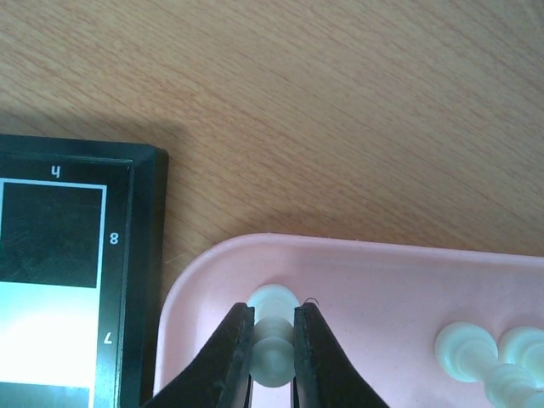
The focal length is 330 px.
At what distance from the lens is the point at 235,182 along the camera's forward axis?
0.394ft

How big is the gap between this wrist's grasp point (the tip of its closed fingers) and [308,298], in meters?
0.03

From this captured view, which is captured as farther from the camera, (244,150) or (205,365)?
(244,150)

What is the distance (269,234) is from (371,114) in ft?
0.19

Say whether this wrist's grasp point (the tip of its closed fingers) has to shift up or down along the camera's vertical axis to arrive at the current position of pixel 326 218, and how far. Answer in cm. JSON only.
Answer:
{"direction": "up", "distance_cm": 2.8}

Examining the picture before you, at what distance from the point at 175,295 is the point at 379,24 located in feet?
0.39

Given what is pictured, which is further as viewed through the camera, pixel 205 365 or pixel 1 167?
pixel 1 167

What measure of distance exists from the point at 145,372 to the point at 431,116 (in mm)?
132

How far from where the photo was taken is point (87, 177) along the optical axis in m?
0.10

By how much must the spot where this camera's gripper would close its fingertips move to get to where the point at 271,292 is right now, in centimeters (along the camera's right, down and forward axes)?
(-0.1, -0.3, 1.8)

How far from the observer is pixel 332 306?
0.12 meters

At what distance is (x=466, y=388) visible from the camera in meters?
0.12

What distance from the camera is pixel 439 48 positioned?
0.12 metres

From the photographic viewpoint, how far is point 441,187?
12.0cm

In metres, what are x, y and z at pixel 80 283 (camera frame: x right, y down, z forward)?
(-0.061, 0.025, 0.104)

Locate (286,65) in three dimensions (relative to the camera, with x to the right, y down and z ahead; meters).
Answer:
(0.005, -0.050, 0.120)

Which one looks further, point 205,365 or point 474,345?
point 474,345

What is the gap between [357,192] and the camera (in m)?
0.12

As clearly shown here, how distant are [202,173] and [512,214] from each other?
113 mm

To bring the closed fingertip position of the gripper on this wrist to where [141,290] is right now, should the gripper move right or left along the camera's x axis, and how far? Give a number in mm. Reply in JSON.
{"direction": "left", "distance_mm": 43}

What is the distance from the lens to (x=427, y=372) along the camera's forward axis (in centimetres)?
11.7

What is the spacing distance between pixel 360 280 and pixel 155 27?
0.384ft

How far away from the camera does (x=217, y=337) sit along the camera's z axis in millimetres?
67

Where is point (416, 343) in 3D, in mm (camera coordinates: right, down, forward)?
(51, 50, 117)
